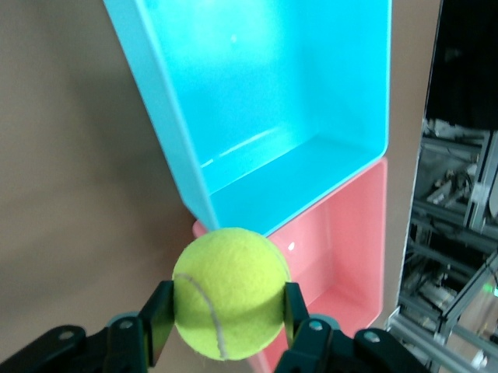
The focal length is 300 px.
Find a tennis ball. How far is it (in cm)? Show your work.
Position in the image: (229, 291)
Edges: (173, 294), (283, 294)
Size in the image = 283 - 173 = 110 px
Physical size ≈ 5.4 cm
Depth = focal length · physical size / size in the image = 300 · 5.4 / 110 = 14.7 cm
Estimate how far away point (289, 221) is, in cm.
29.8
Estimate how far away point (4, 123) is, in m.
0.220
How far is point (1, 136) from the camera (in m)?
0.221
